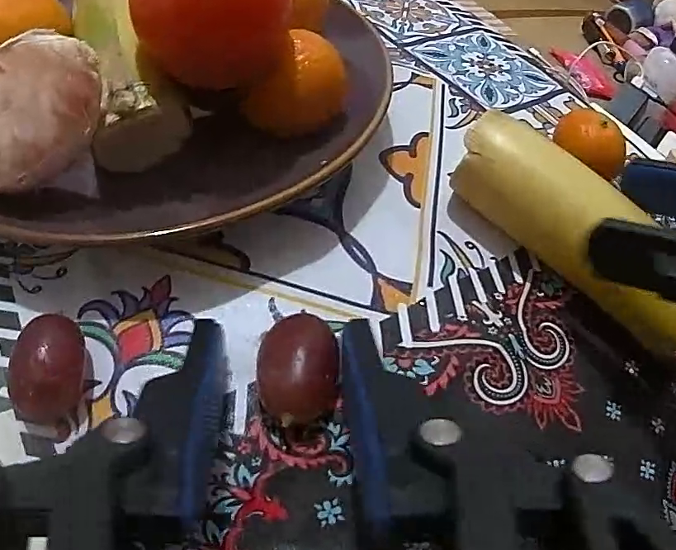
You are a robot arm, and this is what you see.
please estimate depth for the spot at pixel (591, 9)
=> Maybe 92.3cm.
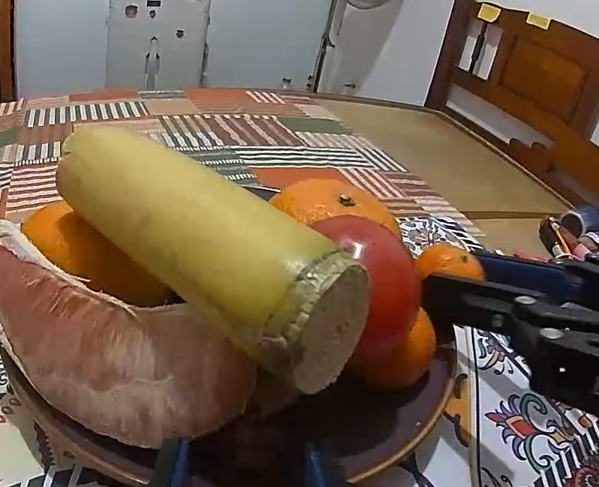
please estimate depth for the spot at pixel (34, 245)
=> Maybe 14.3cm.
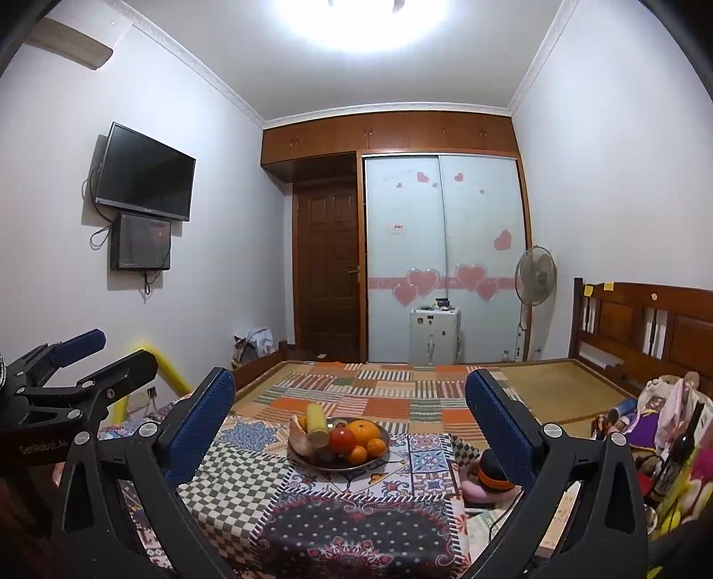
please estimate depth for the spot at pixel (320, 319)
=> Maybe 317.2cm.
